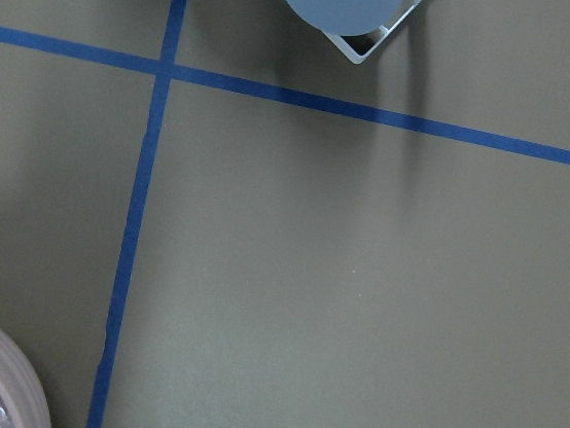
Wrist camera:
(1) I'm checking: point (28, 323) further than 54 cm from the camera? Reply YES or NO.
Solution: NO
(2) Guess how far point (511, 79) is from the lens.
Solution: about 34.4 cm
(3) Along the viewing direction, how far away is point (272, 294)?
Solution: about 33.8 cm
(4) Camera-to-point (424, 23) range?
Solution: about 33.9 cm
(5) What's the z-distance of point (531, 169) from the camera?
Solution: about 34.7 cm
(6) From this vantage point, how far off is point (133, 118)?
Solution: about 32.8 cm
(7) I want to know how far point (466, 272) is from the camera.
Solution: about 34.6 cm
